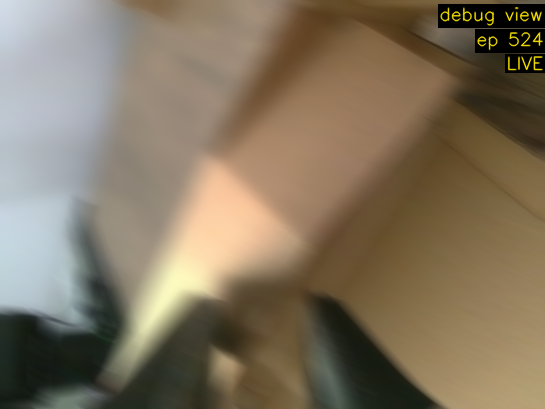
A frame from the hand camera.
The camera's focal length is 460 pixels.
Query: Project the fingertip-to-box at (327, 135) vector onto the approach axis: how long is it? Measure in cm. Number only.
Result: 3.0
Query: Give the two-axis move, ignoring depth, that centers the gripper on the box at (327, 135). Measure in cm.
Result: right: 1.6 and up: 3.0
